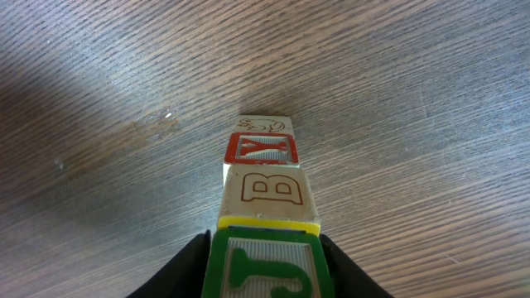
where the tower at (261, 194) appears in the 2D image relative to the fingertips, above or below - above
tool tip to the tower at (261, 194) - 0.022m
